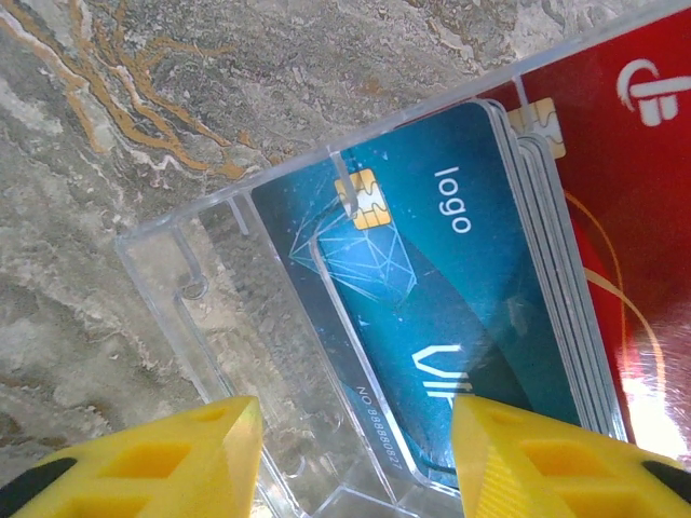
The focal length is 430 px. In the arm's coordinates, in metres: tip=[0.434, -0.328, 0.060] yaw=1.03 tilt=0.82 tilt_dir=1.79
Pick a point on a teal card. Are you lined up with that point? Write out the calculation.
Teal card: at (421, 291)
Where the gripper would land, going straight down: (274, 387)
Error right in the picture ~ 0.002 m
Error up in the picture ~ 0.027 m
Picture right, in the arm's axes = (cos(yaw), sin(yaw)) = (cos(1.03), sin(1.03)) = (0.515, 0.857)
Picture up, in the arm's axes = (-sin(yaw), cos(yaw)) = (-0.857, 0.515)
Move = error right * picture right + error up * picture up = 0.002 * (0.515, 0.857) + 0.027 * (-0.857, 0.515) = (-0.022, 0.016) m
Target = tip + move = (0.434, -0.328) + (-0.022, 0.016) = (0.412, -0.312) m
Length of the move = sqrt((-0.022)**2 + 0.016**2) = 0.027 m
Lined up (within 0.02 m)? 0.027 >= 0.02, so no
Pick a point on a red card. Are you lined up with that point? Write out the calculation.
Red card: at (637, 163)
Where the gripper would land, going straight down: (274, 387)
Error right in the picture ~ 0.021 m
Error up in the picture ~ 0.049 m
Picture right, in the arm's axes = (cos(yaw), sin(yaw)) = (cos(1.03), sin(1.03)) = (0.515, 0.857)
Picture up, in the arm's axes = (-sin(yaw), cos(yaw)) = (-0.857, 0.515)
Move = error right * picture right + error up * picture up = 0.021 * (0.515, 0.857) + 0.049 * (-0.857, 0.515) = (-0.031, 0.043) m
Target = tip + move = (0.434, -0.328) + (-0.031, 0.043) = (0.403, -0.285) m
Length of the move = sqrt((-0.031)**2 + 0.043**2) = 0.053 m
Lined up (within 0.02 m)? 0.053 >= 0.02, so no
